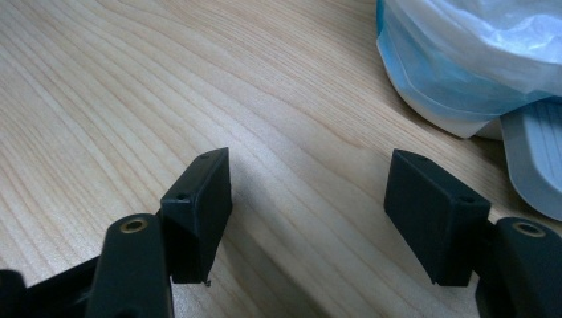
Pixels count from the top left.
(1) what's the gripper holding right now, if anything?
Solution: Nothing, the jaws are empty.
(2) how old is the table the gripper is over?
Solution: The photo doesn't show how old it is, so I can't tell.
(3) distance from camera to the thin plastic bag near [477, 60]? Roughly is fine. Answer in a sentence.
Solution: The distance from the camera to the thin plastic bag near [477, 60] is 7 cm.
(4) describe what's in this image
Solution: Two black gripper jaws are open over a light wood-grain surface, with a light-blue and white container lined with a plastic bag at the upper right.
